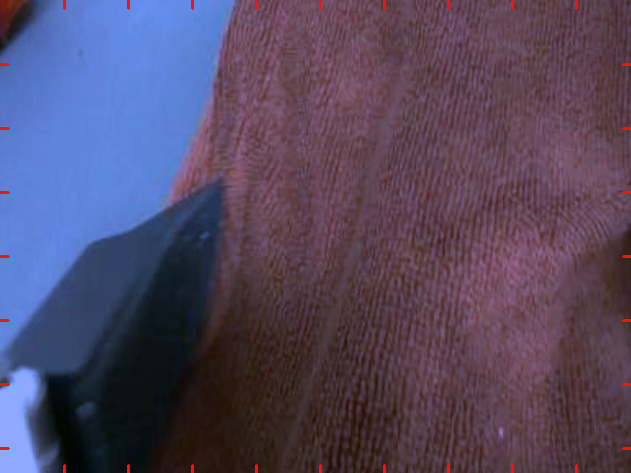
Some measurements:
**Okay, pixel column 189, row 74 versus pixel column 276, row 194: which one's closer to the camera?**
pixel column 276, row 194

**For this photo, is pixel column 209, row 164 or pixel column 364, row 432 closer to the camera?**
pixel column 364, row 432

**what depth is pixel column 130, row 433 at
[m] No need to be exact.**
around 0.09 m

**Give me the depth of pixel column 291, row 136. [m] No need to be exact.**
around 0.13 m

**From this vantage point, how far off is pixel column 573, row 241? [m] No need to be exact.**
around 0.11 m

